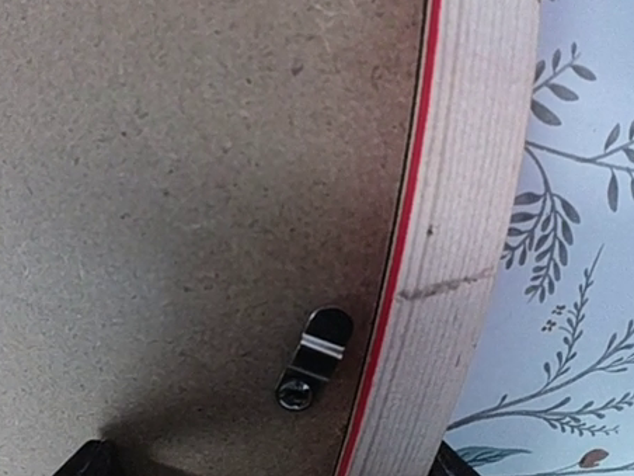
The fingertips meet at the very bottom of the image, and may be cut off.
How big a vertical shift, in the end effector's frame, aims the gripper at the small metal clip in cm? Number only. Use signs: + is up.

2.6

Give the horizontal offset in the image from the fingertips to the small metal clip. Measure in cm. Number only. Count right as positive.

1.1

how far till the fingertips are even with the small metal clip
Measure in cm. Number only.

0.7

